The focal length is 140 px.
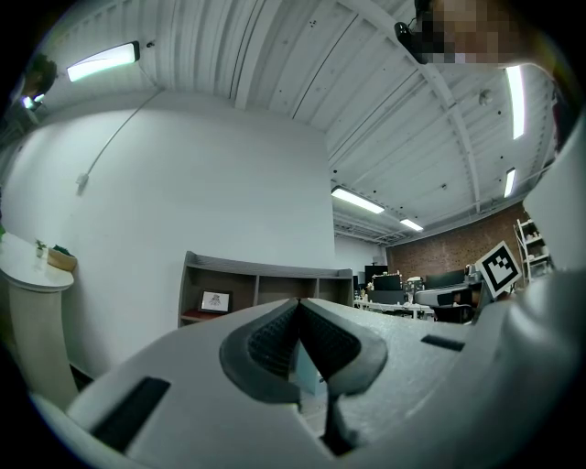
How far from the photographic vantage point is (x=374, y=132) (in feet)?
4.200

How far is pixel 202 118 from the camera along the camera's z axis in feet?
2.617

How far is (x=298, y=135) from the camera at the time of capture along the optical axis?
118.1 centimetres

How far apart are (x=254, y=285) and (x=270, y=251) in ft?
0.726

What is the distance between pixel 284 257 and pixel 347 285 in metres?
0.425

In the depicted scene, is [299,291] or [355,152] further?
[355,152]

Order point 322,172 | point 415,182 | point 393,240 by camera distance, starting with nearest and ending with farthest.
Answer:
point 322,172
point 415,182
point 393,240

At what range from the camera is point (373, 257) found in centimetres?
486.5

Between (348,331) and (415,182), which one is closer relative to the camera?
(348,331)

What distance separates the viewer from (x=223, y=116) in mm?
885

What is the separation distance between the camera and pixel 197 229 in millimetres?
631

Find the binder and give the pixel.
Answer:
(302,375)

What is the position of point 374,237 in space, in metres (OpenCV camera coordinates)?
(2.913, 0.175, 4.631)

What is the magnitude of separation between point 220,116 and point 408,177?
9.252 ft

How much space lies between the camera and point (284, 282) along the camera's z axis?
732 millimetres

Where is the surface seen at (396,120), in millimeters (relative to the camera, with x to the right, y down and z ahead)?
(1171, -1286, 1090)

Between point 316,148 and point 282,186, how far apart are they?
663 mm

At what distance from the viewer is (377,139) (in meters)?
1.399
